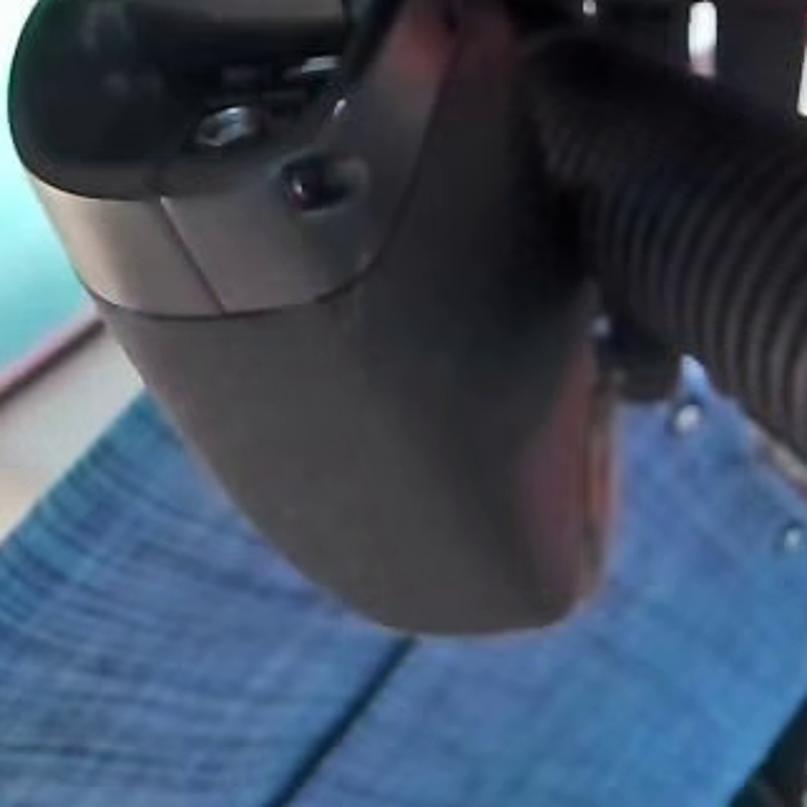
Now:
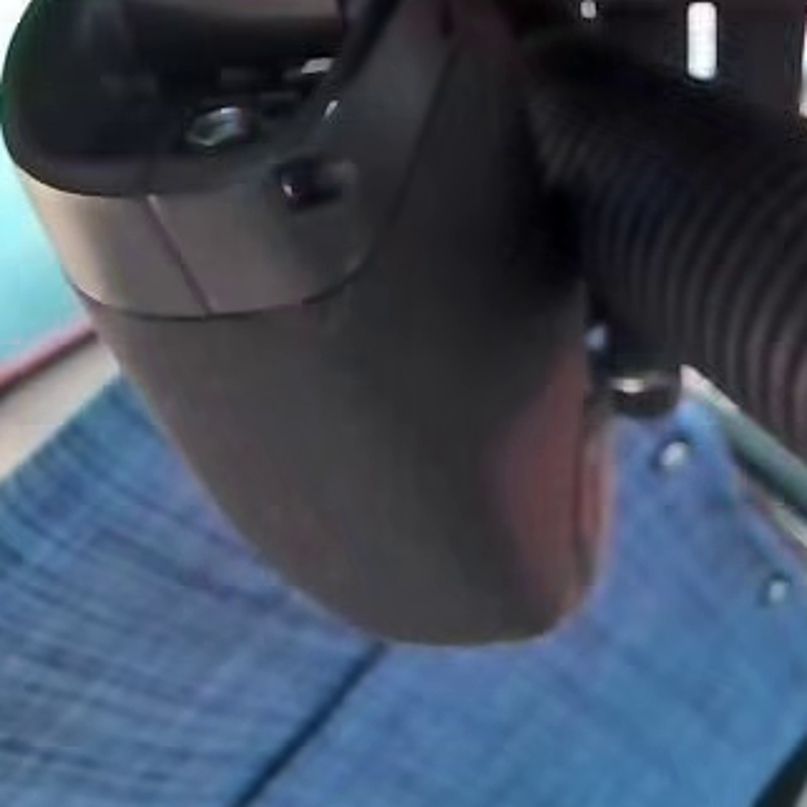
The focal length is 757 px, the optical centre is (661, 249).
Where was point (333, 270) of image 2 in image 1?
on the gripper
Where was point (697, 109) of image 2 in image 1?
on the gripper
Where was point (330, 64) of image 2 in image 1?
on the gripper
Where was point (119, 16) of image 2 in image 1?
on the gripper
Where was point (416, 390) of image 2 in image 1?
on the gripper
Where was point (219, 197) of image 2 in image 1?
on the gripper
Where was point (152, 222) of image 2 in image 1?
on the gripper
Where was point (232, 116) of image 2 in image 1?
on the gripper
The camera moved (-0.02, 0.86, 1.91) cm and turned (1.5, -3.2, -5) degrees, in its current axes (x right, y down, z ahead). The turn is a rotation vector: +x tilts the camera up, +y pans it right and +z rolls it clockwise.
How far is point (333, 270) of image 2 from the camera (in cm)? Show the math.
Same point in image 1: it moves with the camera, so can't triangulate
Depth by eye: about 5.7 cm
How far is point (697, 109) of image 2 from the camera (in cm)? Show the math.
Same point in image 1: it moves with the camera, so can't triangulate
Depth by eye: about 8.2 cm
